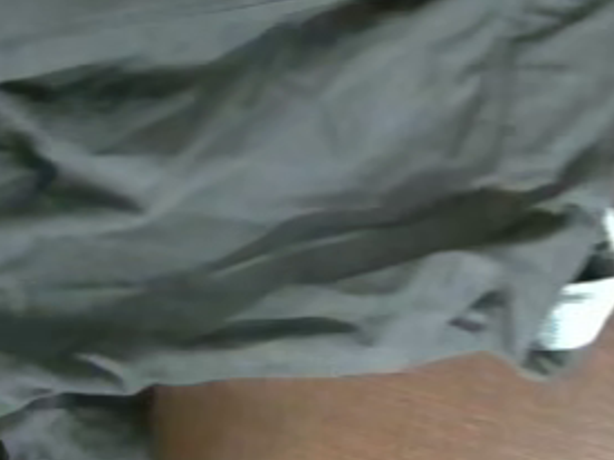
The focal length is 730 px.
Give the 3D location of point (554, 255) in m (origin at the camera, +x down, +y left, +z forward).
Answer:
(0.009, -0.089, 0.259)

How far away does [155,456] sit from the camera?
34.3 centimetres

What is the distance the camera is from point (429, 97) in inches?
11.58

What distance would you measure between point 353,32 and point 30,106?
6.23 inches

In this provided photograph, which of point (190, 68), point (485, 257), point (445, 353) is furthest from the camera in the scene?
point (190, 68)

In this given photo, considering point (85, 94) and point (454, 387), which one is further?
point (85, 94)

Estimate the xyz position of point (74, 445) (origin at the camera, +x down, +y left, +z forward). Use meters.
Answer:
(0.094, 0.102, 0.328)

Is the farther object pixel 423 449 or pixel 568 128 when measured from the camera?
pixel 423 449

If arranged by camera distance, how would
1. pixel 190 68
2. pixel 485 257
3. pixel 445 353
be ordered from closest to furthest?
pixel 485 257 → pixel 445 353 → pixel 190 68

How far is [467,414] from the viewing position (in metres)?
0.300

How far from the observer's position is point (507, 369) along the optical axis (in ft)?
0.963

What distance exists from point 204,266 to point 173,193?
0.118ft

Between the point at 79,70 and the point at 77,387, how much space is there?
142 millimetres

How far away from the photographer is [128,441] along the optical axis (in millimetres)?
332

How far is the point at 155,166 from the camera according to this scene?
0.325 m

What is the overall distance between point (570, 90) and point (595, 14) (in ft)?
0.102

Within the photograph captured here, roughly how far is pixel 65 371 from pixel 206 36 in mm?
157

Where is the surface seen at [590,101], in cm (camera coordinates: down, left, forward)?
(-5.0, -11.1, 27.6)

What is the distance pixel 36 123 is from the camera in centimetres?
34.0

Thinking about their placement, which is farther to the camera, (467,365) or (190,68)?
(190,68)

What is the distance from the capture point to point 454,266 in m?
0.269

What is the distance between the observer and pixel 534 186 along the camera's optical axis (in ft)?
0.919

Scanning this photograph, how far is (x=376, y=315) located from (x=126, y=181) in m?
0.127
